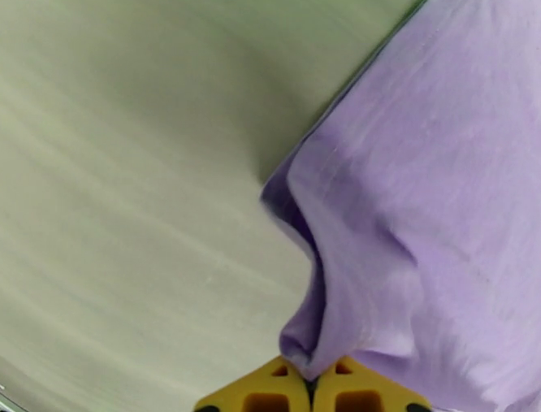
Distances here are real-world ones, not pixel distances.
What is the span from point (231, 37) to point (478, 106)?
13.8 centimetres

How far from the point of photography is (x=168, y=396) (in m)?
0.180

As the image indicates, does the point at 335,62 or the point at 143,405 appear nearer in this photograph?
the point at 335,62

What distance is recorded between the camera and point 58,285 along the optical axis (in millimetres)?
149

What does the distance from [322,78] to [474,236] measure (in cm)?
13.4

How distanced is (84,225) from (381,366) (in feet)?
0.640

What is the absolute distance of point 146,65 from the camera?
129 mm

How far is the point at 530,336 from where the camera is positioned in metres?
0.237

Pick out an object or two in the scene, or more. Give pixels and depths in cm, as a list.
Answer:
- T-shirt [452,209]: 17.4 cm

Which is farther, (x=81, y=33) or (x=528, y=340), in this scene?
(x=528, y=340)

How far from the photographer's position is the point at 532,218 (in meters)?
0.192

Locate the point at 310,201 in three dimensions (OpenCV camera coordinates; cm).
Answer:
(1.8, -0.2, 15.5)

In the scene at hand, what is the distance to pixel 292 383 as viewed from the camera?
70 millimetres

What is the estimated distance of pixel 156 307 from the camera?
16.2cm

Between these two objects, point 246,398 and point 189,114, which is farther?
point 189,114

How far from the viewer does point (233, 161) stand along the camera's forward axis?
0.148m

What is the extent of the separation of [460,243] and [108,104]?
0.668 feet

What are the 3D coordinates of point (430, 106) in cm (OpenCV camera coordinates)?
(8.1, -5.1, 15.5)
